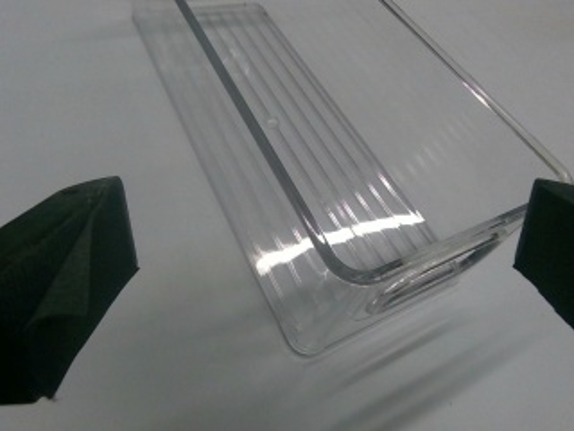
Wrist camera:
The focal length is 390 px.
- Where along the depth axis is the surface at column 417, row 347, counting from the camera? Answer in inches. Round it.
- 6 inches
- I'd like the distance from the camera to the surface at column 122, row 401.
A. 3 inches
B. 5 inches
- B. 5 inches
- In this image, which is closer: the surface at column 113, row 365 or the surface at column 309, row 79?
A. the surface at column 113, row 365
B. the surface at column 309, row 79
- A. the surface at column 113, row 365
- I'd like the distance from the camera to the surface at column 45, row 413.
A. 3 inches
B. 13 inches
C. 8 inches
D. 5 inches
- D. 5 inches
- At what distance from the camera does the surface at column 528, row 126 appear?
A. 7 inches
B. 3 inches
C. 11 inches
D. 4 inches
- C. 11 inches
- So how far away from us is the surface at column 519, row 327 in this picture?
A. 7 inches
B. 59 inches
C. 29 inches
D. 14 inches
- A. 7 inches
